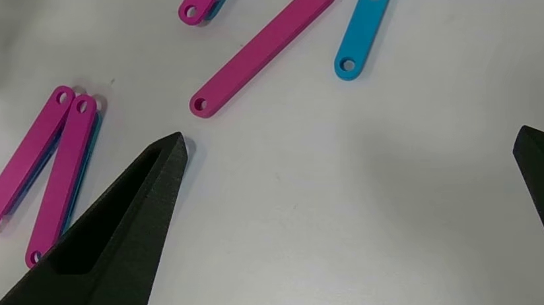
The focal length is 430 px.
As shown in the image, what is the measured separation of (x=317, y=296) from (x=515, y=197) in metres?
0.130

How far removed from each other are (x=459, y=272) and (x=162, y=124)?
0.220 meters

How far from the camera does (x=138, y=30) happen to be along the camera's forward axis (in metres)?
0.337

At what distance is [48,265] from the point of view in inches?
3.37

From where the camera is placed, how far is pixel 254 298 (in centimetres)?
27.2

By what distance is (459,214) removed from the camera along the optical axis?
0.240 meters

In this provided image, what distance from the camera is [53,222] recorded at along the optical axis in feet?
1.042

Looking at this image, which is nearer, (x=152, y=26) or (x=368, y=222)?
(x=368, y=222)

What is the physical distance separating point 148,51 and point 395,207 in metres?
0.212

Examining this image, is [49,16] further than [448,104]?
Yes

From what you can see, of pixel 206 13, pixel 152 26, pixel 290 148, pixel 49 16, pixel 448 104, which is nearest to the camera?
pixel 448 104

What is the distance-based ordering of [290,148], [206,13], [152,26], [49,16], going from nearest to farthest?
[290,148], [206,13], [152,26], [49,16]

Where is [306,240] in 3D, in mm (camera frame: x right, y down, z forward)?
(22, 55, 267)

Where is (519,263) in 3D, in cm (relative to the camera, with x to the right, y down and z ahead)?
(13.8, 6.3, 22.5)

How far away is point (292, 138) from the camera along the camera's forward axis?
0.282m

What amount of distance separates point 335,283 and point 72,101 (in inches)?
9.04

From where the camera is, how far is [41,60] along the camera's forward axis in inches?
14.27

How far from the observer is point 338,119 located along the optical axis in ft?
0.901

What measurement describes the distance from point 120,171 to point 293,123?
0.132 m

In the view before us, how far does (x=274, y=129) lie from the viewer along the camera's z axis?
0.943ft

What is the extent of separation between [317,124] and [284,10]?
0.269ft

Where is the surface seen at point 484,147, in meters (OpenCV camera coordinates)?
(0.126, -0.003, 0.243)

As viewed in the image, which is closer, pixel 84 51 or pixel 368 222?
pixel 368 222
